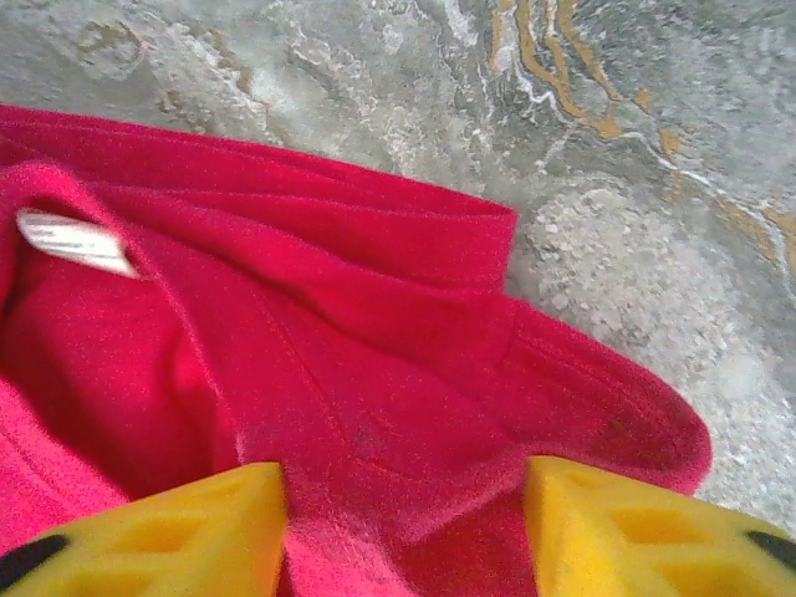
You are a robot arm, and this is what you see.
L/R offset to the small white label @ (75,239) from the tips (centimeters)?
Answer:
7.8 centimeters left
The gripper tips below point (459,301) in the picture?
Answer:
yes
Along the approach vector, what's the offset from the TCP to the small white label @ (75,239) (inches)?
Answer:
about 1.6 inches
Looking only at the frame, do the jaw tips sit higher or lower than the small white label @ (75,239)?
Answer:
lower
